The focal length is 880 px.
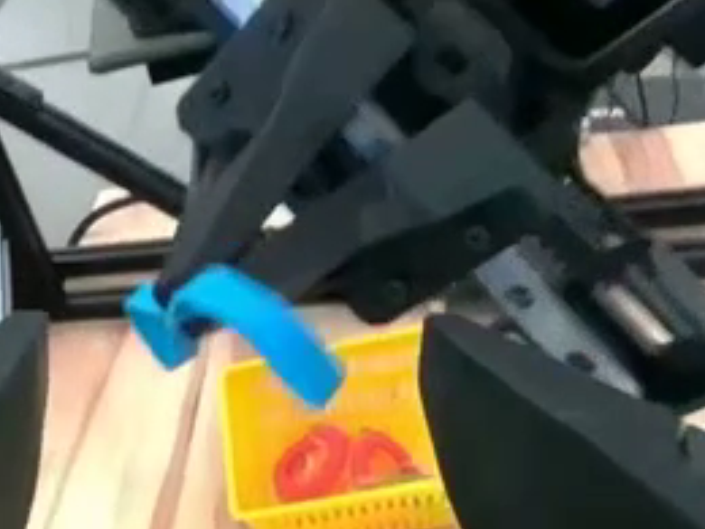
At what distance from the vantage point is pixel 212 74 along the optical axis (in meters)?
0.201

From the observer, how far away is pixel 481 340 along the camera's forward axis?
0.330ft

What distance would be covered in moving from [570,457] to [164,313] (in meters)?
0.087

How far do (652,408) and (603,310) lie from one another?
0.140 metres

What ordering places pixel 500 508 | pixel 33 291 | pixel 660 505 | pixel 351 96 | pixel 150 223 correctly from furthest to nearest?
pixel 150 223, pixel 33 291, pixel 351 96, pixel 500 508, pixel 660 505

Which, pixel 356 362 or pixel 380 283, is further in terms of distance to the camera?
pixel 356 362

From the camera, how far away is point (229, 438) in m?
0.522

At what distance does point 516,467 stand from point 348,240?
0.281 feet

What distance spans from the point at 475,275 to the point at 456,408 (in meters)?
0.119

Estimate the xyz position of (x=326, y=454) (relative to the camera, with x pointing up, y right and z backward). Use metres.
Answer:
(-0.115, -0.018, -0.554)

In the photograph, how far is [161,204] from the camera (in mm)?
613

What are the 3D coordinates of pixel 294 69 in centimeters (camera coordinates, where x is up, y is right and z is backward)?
(3.9, -1.2, -17.6)

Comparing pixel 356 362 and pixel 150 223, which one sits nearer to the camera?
pixel 356 362

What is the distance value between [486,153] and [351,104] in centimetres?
2.9

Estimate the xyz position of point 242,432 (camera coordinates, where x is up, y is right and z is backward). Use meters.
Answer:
(-0.102, -0.068, -0.542)

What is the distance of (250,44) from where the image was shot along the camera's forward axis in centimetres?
19.4

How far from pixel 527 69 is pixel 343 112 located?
0.172ft

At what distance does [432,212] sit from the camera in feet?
0.595

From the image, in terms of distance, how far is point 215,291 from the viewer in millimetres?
142

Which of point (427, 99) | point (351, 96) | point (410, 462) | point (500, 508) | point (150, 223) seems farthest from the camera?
point (150, 223)

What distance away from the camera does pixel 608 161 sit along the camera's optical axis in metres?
0.741

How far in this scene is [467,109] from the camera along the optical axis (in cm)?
18.6

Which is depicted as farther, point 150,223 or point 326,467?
point 150,223
